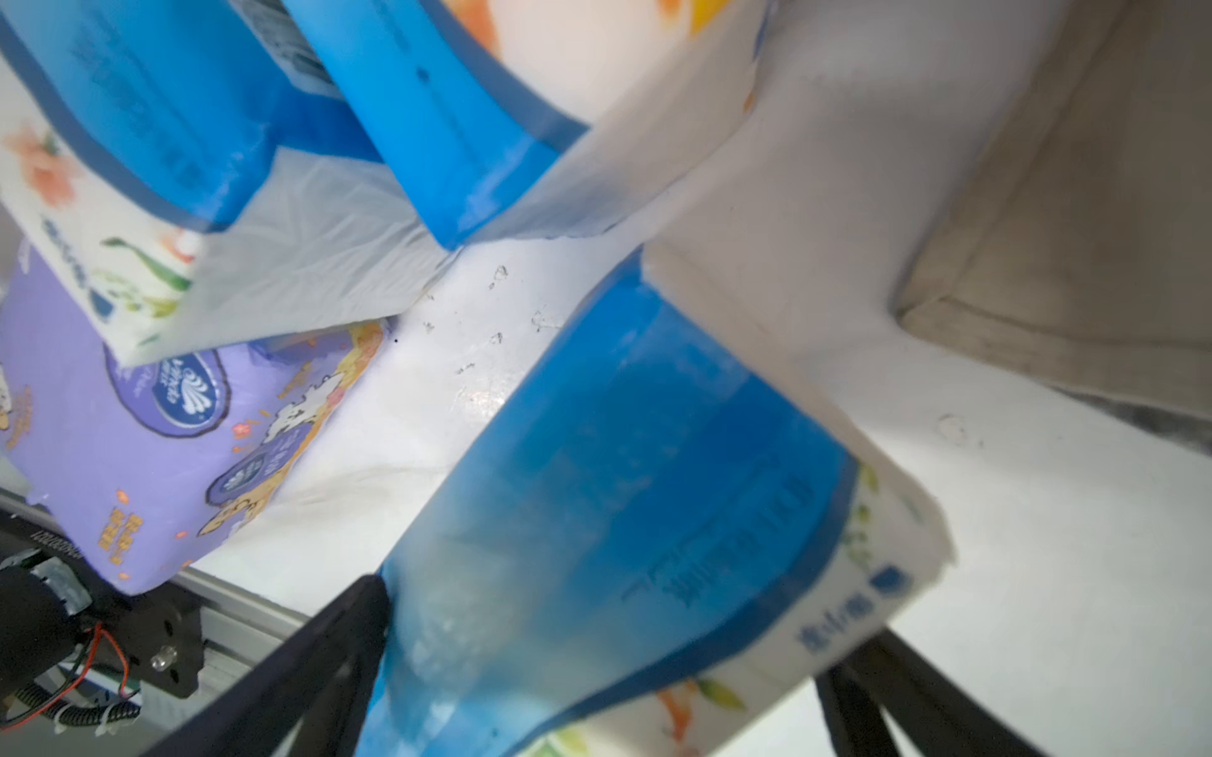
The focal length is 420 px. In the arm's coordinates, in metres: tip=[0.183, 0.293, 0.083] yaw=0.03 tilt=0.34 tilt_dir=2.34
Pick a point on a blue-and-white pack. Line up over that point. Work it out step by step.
Blue-and-white pack: pixel (199, 187)
Spot straight below the gripper: (595, 604)
Offset right in the image ≈ -0.064 m
Offset up in the image ≈ 0.081 m
Image right, in the arm's axes = (cos(yaw), sin(yaw)) = (cos(0.03), sin(0.03)) = (1.000, 0.030)
Image up, in the arm's axes = (-sin(yaw), cos(yaw)) = (-0.030, 1.000)
Move = offset right × image right + offset up × image up = -0.064 × (1.000, 0.030) + 0.081 × (-0.030, 1.000) = (-0.066, 0.079) m
Goal = tip + move = (0.183, 0.293) + (-0.066, 0.079) = (0.117, 0.372) m
Distance to move = √((-0.066)² + 0.079²) = 0.103 m
Lined up before the move (within 0.02 m)? 0.103 ≥ 0.02, so no
